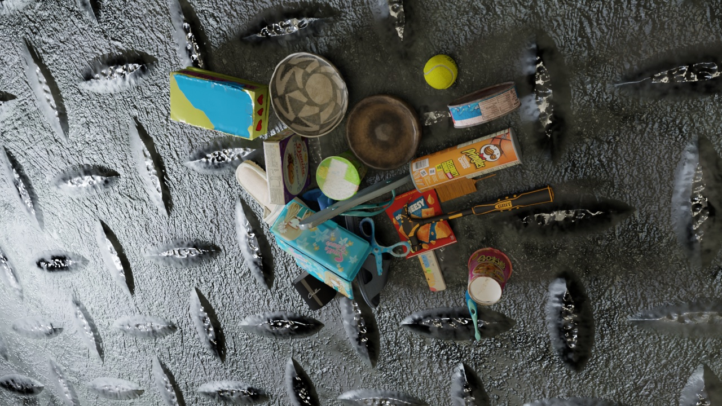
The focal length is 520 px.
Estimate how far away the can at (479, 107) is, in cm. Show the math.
Endpoints: (450, 116), (517, 94)
True span ≈ 13.3 cm
Span in pixels = sqrt((517 - 450)^2 + (116 - 94)^2) = 71 px
Distance = focal length * true span / span in pixels = 520 * 13.3 / 71 = 97.4 cm
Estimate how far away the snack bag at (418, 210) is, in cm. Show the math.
Endpoints: (407, 192), (432, 250)
True span ≈ 14.4 cm
Span in pixels = sqrt((432 - 407)^2 + (250 - 192)^2) = 63 px
Distance = focal length * true span / span in pixels = 520 * 14.4 / 63 = 118.9 cm
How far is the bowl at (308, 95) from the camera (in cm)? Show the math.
Endpoints: (309, 53), (309, 137)
True span ≈ 18.2 cm
Span in pixels = 137 - 53 = 84 px
Distance = focal length * true span / span in pixels = 520 * 18.2 / 84 = 112.7 cm
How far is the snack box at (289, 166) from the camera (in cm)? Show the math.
Endpoints: (283, 130), (289, 201)
True span ≈ 16.0 cm
Span in pixels = sqrt((289 - 283)^2 + (201 - 130)^2) = 71 px
Distance = focal length * true span / span in pixels = 520 * 16.0 / 71 = 117.2 cm
